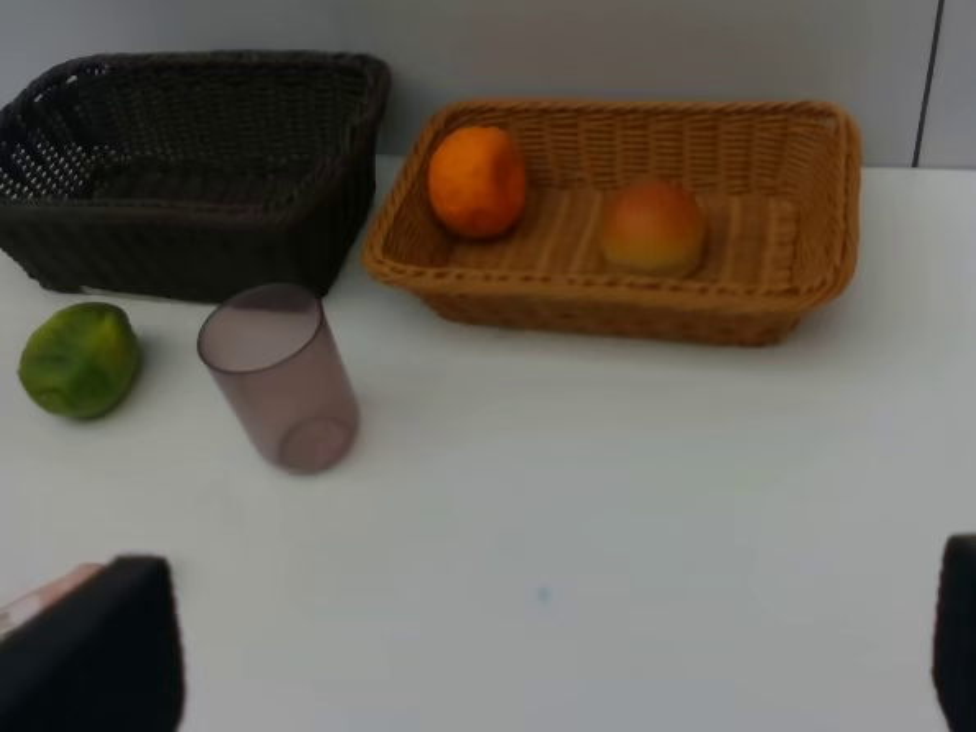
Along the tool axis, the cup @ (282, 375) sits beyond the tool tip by 37.3 centimetres.
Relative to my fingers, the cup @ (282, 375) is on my left.
